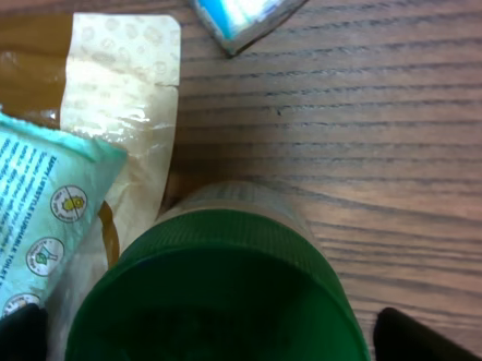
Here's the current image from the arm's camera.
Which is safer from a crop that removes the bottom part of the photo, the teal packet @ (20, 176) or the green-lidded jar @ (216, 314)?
The teal packet.
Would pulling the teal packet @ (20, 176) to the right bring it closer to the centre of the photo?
Yes.
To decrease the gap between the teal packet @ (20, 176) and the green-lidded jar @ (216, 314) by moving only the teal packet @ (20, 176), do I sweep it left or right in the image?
Right.
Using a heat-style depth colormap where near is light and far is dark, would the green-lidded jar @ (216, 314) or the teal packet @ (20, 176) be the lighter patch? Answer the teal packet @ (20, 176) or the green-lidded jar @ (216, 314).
The green-lidded jar.
